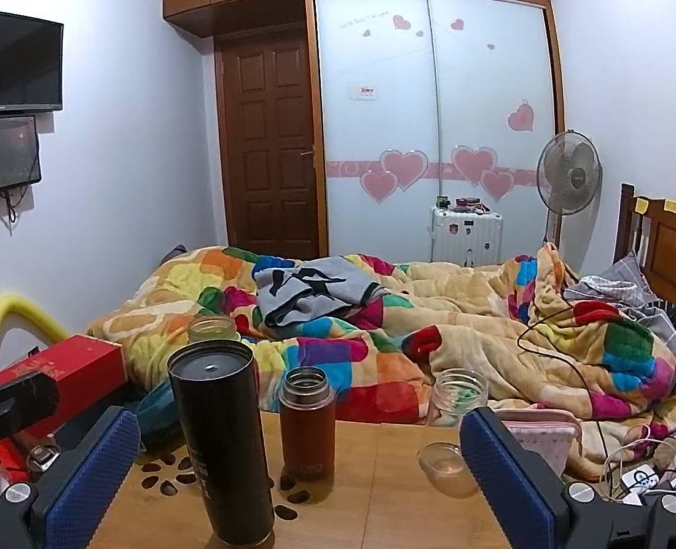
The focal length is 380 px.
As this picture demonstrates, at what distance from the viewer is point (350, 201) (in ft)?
7.743

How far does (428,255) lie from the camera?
237.0 cm

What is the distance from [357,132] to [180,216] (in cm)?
134.6

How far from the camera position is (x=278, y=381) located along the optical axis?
2.307ft

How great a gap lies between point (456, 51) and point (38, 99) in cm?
222.0

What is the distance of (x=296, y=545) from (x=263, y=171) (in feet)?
9.595

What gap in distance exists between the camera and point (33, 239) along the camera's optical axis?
47.71 inches

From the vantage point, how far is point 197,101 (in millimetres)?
2664

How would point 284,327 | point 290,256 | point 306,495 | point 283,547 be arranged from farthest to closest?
point 290,256 → point 284,327 → point 306,495 → point 283,547

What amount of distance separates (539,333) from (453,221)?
106.9 cm

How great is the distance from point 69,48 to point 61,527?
6.754 feet

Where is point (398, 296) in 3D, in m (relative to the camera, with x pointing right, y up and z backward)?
(0.164, -0.058, -1.023)

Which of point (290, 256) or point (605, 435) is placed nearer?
point (605, 435)

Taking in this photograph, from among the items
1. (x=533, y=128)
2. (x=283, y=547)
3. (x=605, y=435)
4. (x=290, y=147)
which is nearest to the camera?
(x=283, y=547)

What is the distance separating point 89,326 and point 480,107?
89.10 inches

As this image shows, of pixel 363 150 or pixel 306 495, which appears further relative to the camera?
pixel 363 150

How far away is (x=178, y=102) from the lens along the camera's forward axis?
237.4cm

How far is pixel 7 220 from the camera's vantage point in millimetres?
1057

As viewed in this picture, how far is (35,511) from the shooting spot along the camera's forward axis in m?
0.052

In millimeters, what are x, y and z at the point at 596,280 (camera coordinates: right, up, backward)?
(665, -1, -810)

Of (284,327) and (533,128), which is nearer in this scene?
(284,327)

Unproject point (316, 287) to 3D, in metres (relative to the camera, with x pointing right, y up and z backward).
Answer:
(-0.057, -0.036, -1.026)

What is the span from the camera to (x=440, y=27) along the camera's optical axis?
1923 millimetres
